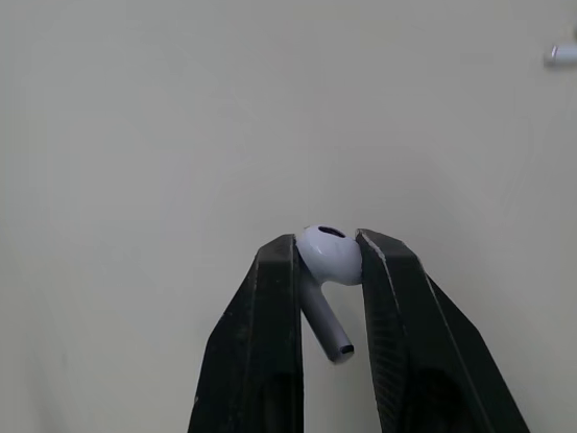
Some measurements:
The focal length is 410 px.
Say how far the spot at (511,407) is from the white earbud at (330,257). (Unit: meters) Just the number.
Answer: 0.043
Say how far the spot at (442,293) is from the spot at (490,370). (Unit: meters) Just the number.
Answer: 0.014
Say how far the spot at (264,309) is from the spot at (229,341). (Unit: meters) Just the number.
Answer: 0.008
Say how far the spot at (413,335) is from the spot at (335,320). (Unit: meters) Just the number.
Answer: 0.029
